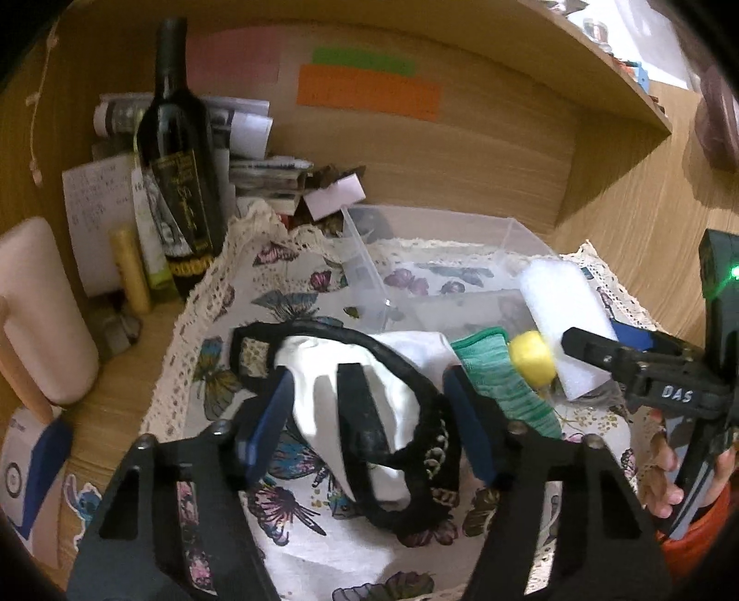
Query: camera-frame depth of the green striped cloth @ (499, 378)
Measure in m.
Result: 0.183
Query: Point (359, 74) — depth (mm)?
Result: 296
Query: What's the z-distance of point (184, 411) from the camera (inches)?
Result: 6.1
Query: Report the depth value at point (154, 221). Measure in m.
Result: 0.193
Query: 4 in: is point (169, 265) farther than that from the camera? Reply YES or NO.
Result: YES
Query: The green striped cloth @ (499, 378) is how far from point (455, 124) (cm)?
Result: 37.4
